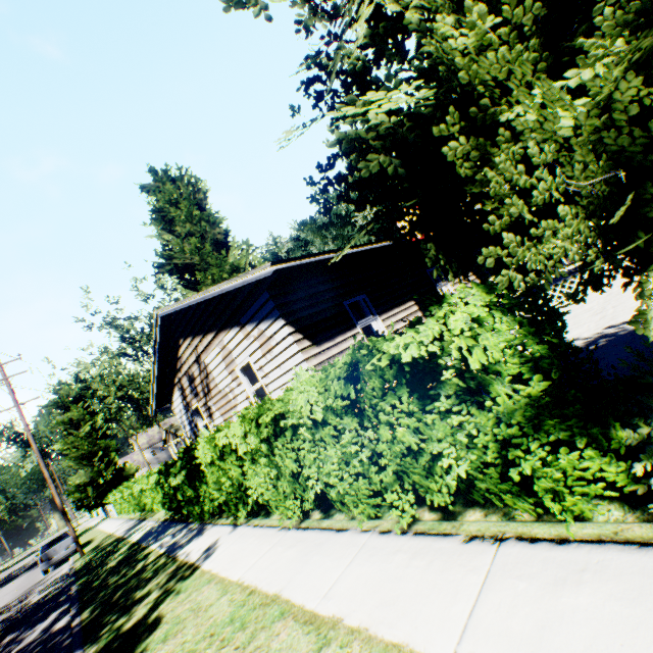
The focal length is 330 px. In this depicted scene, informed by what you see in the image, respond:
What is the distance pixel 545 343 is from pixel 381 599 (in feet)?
9.40

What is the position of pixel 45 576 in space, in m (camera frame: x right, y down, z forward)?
(-15.69, 13.98, 18.22)

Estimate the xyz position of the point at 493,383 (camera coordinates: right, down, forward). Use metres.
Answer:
(1.47, 0.50, 2.87)

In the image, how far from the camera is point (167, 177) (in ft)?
75.3

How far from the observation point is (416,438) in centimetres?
353

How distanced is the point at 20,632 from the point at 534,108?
54.0 feet

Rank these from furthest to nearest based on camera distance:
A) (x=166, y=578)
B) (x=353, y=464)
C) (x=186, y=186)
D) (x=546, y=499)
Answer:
1. (x=186, y=186)
2. (x=166, y=578)
3. (x=353, y=464)
4. (x=546, y=499)

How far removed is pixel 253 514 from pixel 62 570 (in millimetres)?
17103

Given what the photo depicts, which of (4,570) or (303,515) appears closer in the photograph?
(303,515)

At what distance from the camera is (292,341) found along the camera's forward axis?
294 inches

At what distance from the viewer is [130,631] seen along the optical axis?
17.8ft

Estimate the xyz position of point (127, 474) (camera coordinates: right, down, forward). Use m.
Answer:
(-22.91, 17.05, 37.50)

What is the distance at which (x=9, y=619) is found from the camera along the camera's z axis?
12.3 m

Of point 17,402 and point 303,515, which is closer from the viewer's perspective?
point 303,515

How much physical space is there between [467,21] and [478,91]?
35cm

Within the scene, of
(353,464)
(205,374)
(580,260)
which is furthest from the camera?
(205,374)

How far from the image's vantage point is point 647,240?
180cm

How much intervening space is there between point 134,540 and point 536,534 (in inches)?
624

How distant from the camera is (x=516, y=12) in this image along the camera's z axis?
184 cm

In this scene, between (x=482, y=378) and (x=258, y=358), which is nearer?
(x=482, y=378)

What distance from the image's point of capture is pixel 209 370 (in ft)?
35.9

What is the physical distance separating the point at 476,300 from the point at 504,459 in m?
1.50

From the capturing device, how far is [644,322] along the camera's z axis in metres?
1.76
